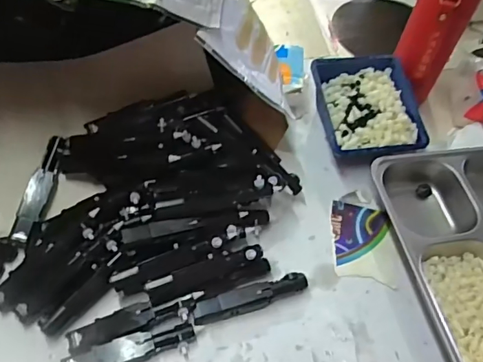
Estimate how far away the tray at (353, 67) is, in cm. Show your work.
Edge pixels: (349, 57), (371, 159)
Actual span ≈ 12.9 cm
Span in the image = √((371 - 349)² + (159 - 57)²) = 104 px
Focal length ≈ 470 px
Depth = focal length · actual span / span in the image = 470 · 12.9 / 104 = 58.3 cm
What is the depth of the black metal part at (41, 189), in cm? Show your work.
Edge pixels: (61, 136), (17, 242)
Actual span ≈ 12.1 cm
Span in the image = √((61 - 17)² + (242 - 136)²) = 115 px
Depth = focal length · actual span / span in the image = 470 · 12.1 / 115 = 49.5 cm
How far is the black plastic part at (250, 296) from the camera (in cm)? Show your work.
Edge pixels: (192, 314), (307, 281)
Actual span ≈ 11.9 cm
Span in the image = √((307 - 192)² + (314 - 281)²) = 120 px
Depth = focal length · actual span / span in the image = 470 · 11.9 / 120 = 46.6 cm
